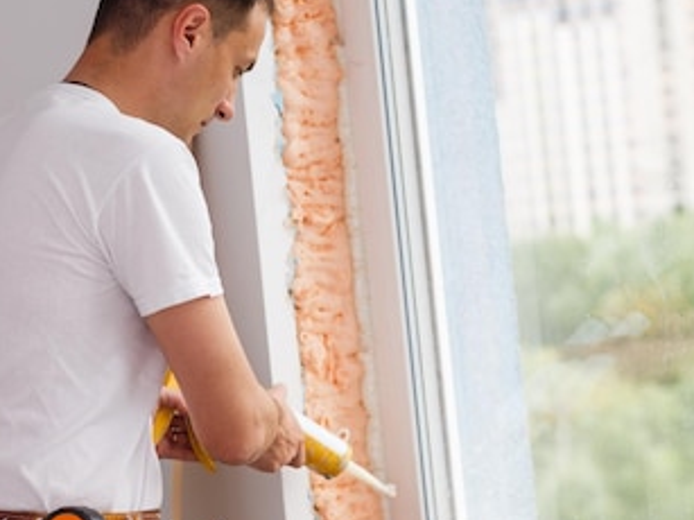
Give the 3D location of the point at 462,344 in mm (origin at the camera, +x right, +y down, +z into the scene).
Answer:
(152, 112, 2125)

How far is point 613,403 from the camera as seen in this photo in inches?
75.6

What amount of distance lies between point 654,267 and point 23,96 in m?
1.07

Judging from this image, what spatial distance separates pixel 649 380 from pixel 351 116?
0.57 meters

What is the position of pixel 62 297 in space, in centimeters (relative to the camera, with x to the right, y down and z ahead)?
(-29, 4, 165)

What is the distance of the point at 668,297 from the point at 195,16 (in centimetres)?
62

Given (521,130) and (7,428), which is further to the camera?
(521,130)

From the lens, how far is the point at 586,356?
1948 millimetres

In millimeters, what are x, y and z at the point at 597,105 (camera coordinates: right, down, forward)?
(292, -180, 1884)

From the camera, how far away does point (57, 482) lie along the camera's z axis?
5.40 feet

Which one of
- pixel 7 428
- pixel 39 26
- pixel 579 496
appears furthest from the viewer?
pixel 39 26

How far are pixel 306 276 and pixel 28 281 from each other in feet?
1.75

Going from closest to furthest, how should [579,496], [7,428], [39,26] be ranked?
1. [7,428]
2. [579,496]
3. [39,26]

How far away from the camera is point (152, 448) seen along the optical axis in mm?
1755

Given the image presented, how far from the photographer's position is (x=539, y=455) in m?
2.04

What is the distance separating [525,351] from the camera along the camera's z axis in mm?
2035

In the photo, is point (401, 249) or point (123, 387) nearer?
point (123, 387)

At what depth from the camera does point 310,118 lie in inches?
84.3

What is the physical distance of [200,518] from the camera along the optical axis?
2.23 metres

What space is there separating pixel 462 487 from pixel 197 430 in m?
0.58

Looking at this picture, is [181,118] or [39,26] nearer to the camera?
[181,118]

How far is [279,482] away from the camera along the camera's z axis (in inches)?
81.3

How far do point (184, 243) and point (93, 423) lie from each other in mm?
221
